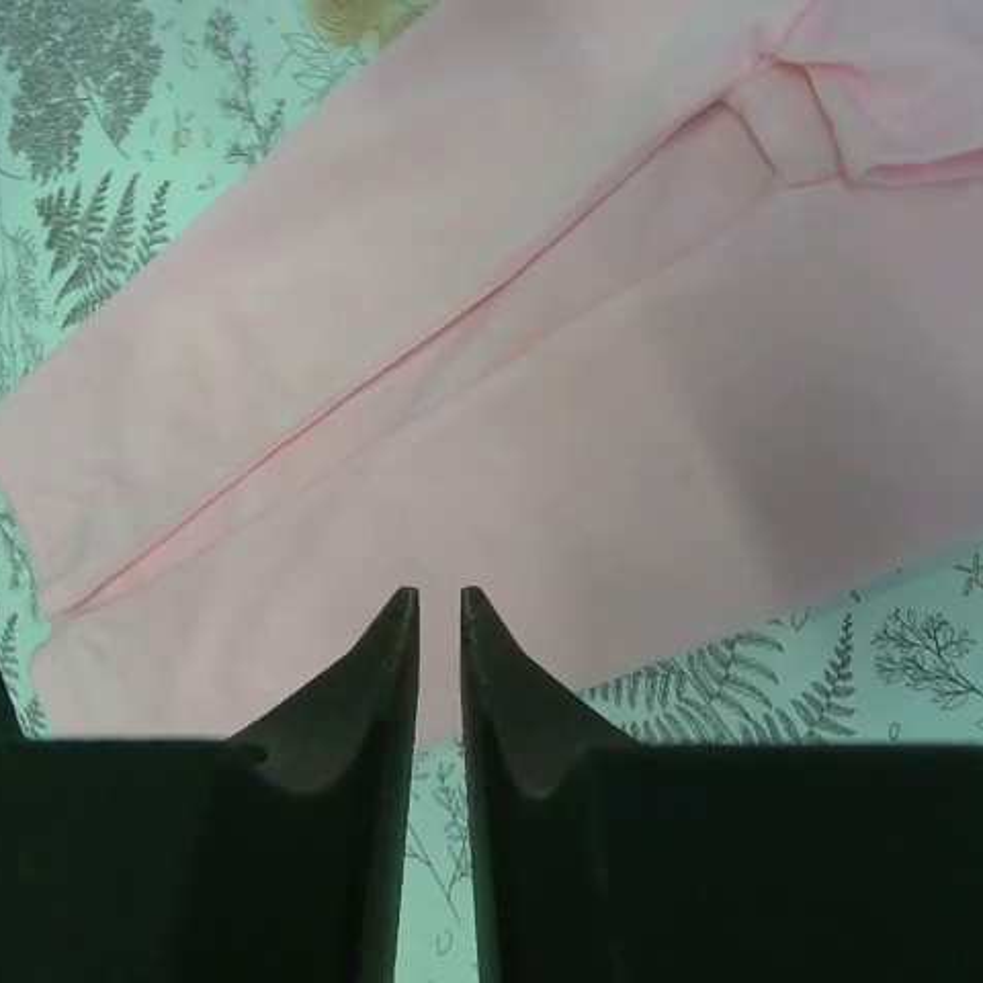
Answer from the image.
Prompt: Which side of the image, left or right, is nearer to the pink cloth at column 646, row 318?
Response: right

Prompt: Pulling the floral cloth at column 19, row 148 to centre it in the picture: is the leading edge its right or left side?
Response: right

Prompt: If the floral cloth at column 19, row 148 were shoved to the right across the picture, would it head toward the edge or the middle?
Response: the middle

